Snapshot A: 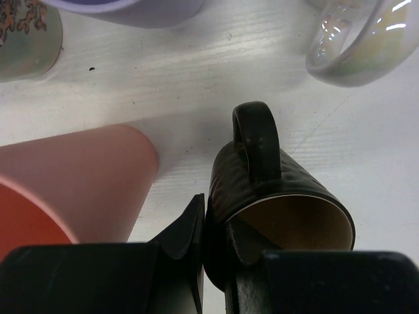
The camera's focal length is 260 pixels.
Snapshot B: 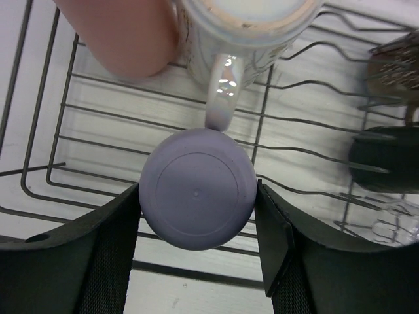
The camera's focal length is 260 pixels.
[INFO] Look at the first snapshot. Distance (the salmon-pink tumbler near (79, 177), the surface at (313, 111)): 15.8 cm
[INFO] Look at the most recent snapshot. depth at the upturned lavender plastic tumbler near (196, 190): 12.2 cm
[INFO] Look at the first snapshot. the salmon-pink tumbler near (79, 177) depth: 10.2 cm
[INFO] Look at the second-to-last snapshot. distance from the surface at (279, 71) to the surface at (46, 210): 16.0 cm
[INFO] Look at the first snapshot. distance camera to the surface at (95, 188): 10.5 cm
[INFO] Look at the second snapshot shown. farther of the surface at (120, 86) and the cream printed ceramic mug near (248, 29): the surface at (120, 86)
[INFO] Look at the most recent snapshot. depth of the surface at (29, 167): 25.7 cm
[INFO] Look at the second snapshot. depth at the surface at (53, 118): 25.8 cm
